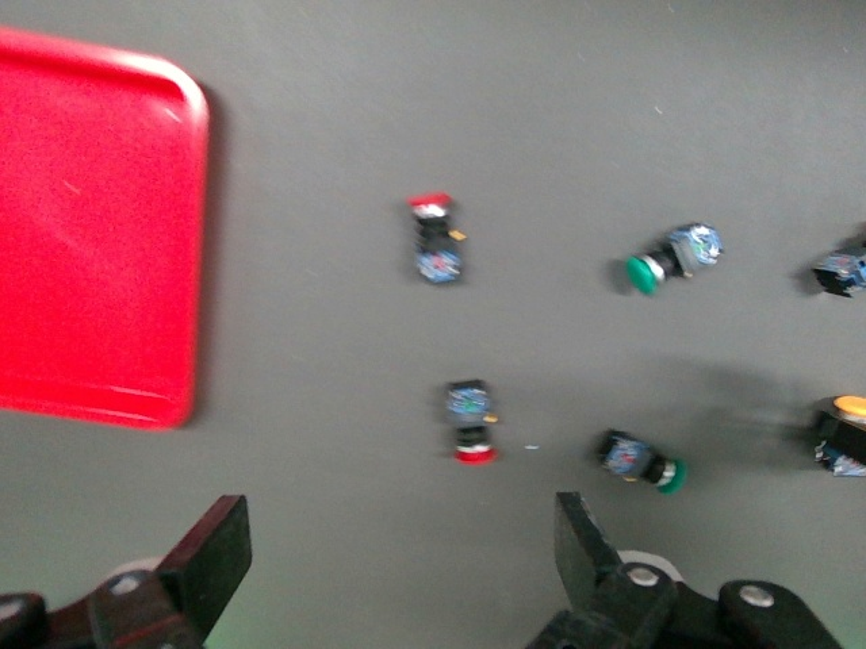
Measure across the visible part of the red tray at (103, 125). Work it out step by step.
Actual size ≈ 33.8 cm
Edges: (104, 47), (104, 422)
Size in the image = 422 - 47 = 375 px
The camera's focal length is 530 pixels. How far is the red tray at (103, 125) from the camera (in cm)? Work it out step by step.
Distance = focal length * actual size / size in the image = 530 * 33.8 / 375 = 47.8 cm
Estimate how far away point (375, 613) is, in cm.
58.4
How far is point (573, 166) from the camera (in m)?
0.48
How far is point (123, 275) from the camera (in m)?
0.49
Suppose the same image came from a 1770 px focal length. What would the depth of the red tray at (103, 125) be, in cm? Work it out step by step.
Distance = focal length * actual size / size in the image = 1770 * 33.8 / 375 = 159.5 cm
